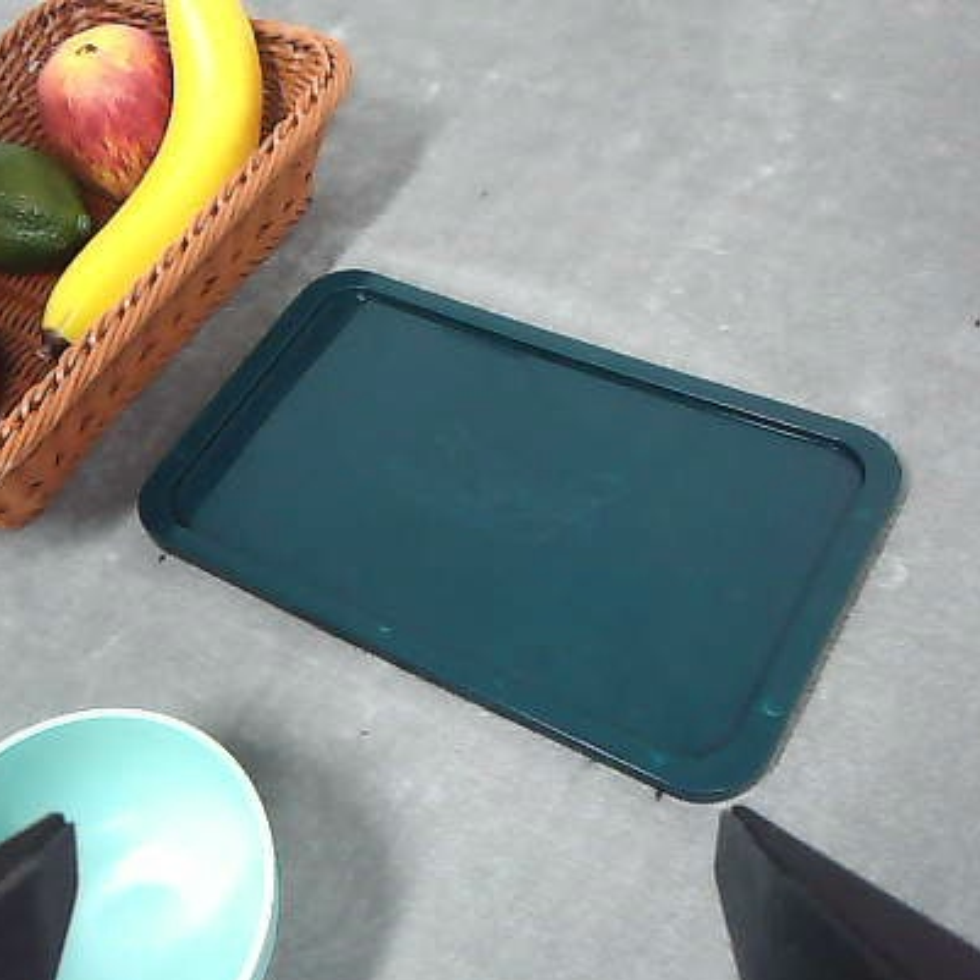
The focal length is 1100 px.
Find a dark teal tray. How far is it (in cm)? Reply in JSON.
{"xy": [524, 524], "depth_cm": 42.2}
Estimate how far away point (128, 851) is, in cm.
38.2
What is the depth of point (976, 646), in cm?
37.1
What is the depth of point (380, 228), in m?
0.528
